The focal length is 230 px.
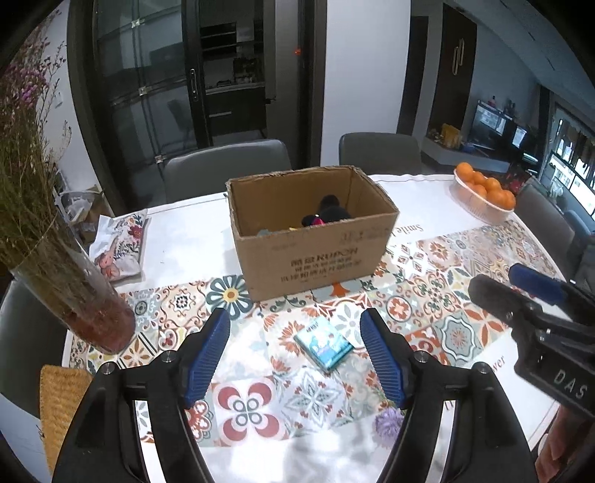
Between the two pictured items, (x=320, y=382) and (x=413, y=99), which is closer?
(x=320, y=382)

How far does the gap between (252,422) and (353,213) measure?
1.342 feet

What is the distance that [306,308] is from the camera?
1.213ft

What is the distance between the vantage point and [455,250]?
1.509 feet

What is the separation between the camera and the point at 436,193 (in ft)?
2.093

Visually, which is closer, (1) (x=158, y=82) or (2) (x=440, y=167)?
(1) (x=158, y=82)

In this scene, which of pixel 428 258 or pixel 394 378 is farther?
pixel 428 258

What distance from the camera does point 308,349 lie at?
0.300m

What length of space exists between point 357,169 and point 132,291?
0.505 meters

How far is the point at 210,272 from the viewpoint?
417 millimetres

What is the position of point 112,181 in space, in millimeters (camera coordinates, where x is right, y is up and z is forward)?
(-1307, 514, 1193)

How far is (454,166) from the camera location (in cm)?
217.9

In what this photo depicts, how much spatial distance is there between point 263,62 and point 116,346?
1.622 metres

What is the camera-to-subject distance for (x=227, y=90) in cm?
238.5

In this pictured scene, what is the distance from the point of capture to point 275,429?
0.782 feet

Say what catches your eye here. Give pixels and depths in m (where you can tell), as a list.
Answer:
- floral pouch (119,245): 0.389 m
- black plush toy (329,214): 0.403 m
- woven mat (61,401)
- open cardboard box (312,238): 0.291 m
- small blue tissue pack (324,346): 0.296 m
- purple artificial flower (389,424): 0.234 m

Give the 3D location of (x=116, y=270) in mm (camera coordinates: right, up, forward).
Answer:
(-373, -37, 372)

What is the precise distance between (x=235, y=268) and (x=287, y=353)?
19.1 centimetres
